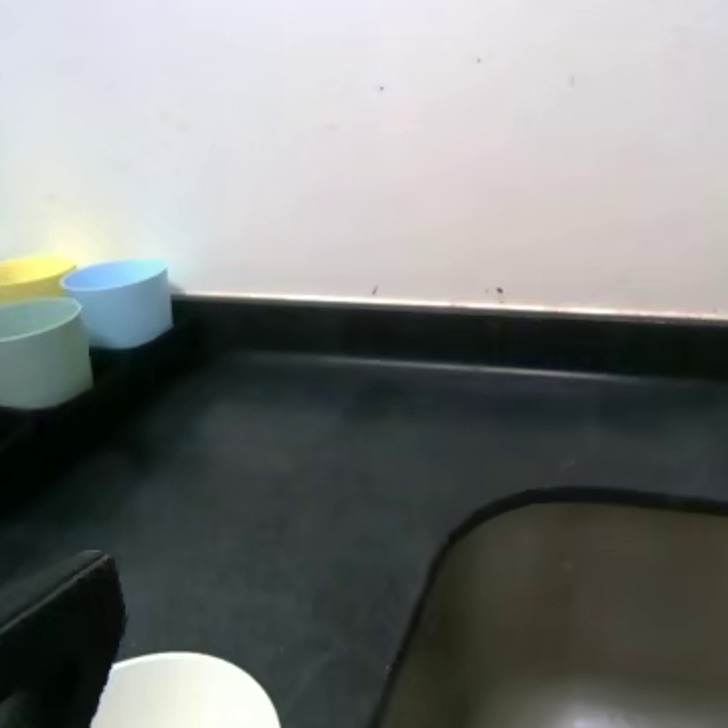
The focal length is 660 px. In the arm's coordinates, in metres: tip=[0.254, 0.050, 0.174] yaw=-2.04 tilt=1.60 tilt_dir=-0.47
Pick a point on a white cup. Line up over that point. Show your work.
White cup: at (172, 688)
Spot straight below the gripper: below the image
Gap right in the image ~ -0.085 m
Gap up in the image ~ 0.055 m
Image right, in the arm's axes = (cos(yaw), sin(yaw)) = (cos(-2.04), sin(-2.04)) = (-0.452, -0.892)
Image up, in the arm's axes = (-sin(yaw), cos(yaw)) = (0.892, -0.452)
Move = gap right * image right + gap up * image up = -0.085 * (-0.452, -0.892) + 0.055 * (0.892, -0.452) = (0.087, 0.051) m
New position = tip + move = (0.254, 0.050) + (0.087, 0.051) = (0.341, 0.101) m
Distance to move = sqrt(0.087**2 + 0.051**2) = 0.101 m
Lined up already (within 0.02 m)? 0.101 >= 0.02, so no
